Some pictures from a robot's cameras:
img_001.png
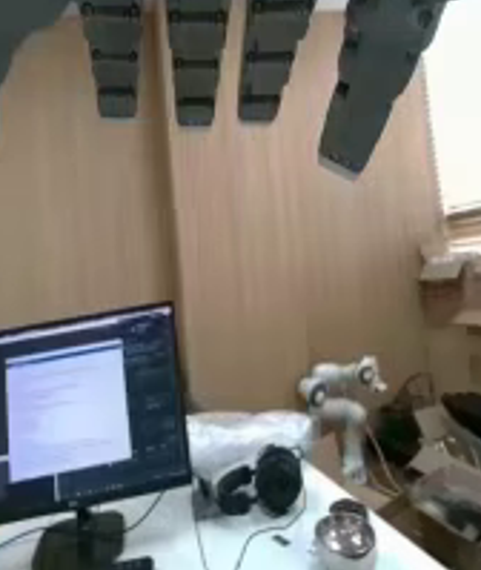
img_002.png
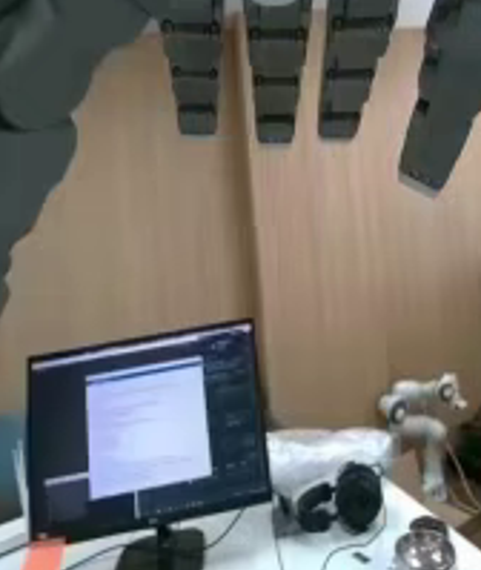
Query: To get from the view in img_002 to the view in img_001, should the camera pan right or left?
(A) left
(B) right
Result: B
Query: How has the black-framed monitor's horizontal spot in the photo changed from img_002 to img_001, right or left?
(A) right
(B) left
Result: B
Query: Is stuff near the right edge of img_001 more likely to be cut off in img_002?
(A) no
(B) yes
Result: B
